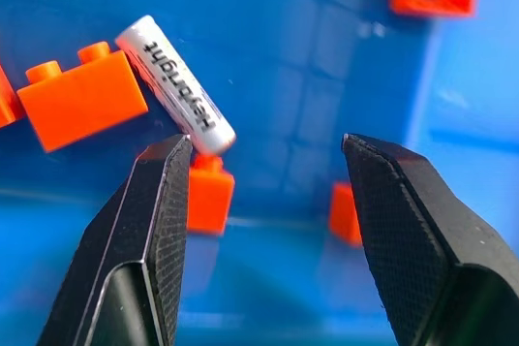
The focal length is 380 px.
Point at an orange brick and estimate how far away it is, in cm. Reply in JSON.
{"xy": [80, 100], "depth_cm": 11.3}
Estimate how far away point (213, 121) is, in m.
0.128
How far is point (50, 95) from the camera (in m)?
0.111
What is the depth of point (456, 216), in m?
0.065
